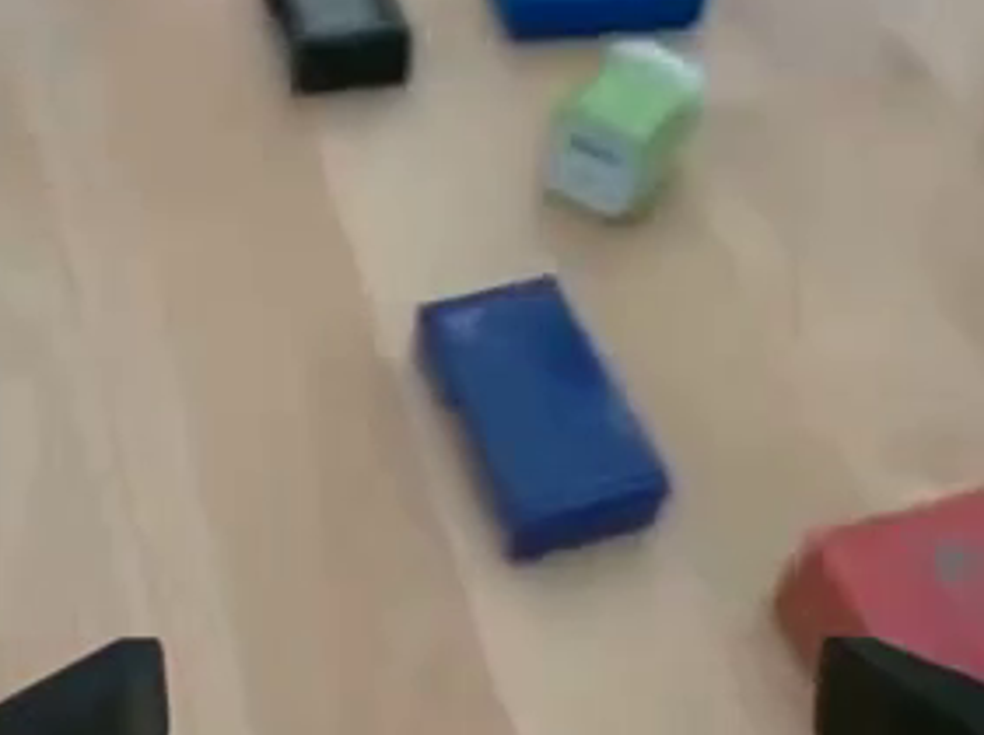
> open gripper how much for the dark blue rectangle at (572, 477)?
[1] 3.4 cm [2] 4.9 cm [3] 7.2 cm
1
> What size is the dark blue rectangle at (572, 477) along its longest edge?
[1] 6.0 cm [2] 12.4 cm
1
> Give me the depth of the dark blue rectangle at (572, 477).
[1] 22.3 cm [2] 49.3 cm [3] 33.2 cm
1
